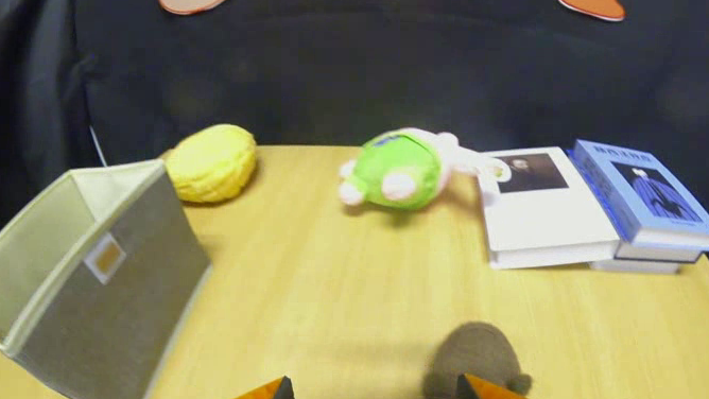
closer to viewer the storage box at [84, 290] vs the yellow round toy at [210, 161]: storage box
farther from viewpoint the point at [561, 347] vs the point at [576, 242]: point at [576, 242]
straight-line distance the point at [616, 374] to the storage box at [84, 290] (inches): 20.1
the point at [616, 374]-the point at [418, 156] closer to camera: point at [616, 374]
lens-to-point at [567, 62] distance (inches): 21.5
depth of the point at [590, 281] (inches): 13.6
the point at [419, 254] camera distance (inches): 16.5
